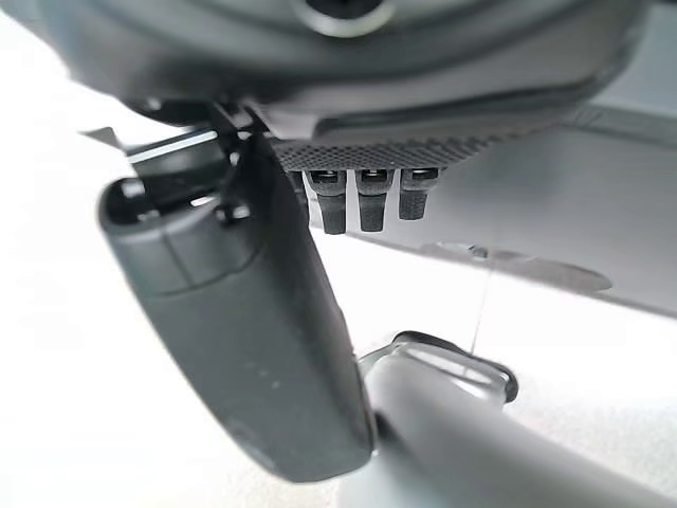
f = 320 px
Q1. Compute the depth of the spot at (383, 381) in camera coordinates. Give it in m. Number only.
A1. 0.175

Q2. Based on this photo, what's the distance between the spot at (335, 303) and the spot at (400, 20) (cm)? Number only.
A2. 5.9

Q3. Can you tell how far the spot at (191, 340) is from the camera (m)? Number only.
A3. 0.065

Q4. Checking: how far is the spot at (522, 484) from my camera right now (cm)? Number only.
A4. 10.6

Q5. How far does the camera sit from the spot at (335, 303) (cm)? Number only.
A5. 8.2

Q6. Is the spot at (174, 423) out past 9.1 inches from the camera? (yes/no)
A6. Yes

